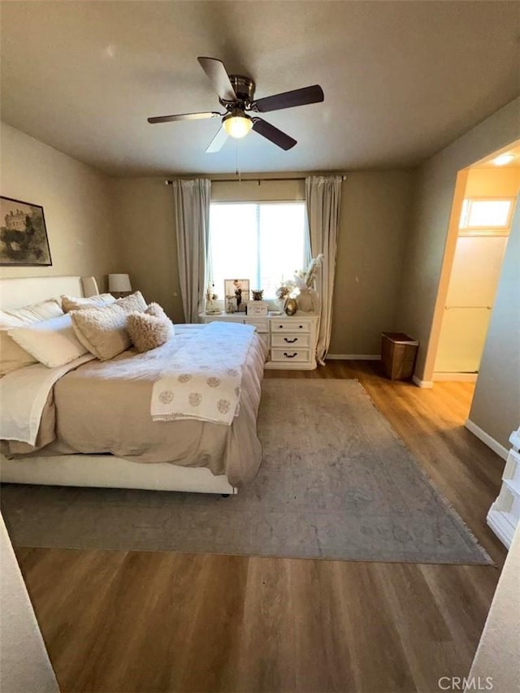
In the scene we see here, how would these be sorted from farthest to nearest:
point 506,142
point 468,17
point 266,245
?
1. point 266,245
2. point 506,142
3. point 468,17

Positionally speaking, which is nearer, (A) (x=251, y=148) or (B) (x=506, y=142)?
(B) (x=506, y=142)

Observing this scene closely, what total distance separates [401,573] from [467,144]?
3.38m

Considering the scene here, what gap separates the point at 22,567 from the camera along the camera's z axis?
139cm

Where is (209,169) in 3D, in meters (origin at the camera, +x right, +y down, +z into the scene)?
(-0.64, -2.25, 3.67)

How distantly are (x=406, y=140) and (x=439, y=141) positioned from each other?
1.15ft

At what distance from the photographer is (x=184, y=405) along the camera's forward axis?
1580 millimetres

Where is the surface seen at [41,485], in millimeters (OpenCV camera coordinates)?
(-1433, 909, 1894)

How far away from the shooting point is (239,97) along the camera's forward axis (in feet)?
6.03

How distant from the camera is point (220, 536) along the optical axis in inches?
60.4

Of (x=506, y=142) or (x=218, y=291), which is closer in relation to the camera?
(x=506, y=142)

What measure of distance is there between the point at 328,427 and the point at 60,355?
211 cm

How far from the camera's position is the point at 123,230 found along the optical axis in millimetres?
4152

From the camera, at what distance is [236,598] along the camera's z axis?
126cm

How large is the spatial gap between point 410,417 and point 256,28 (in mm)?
2994

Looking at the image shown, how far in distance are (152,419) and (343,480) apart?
4.27 ft

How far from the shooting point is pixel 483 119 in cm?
238

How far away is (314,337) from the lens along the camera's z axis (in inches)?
155

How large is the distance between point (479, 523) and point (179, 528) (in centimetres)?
167

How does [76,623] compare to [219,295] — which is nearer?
[76,623]

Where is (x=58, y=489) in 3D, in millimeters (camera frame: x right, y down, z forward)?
(-1302, 922, 1866)

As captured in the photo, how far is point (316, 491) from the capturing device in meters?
1.84

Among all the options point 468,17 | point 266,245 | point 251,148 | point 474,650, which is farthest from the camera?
point 266,245
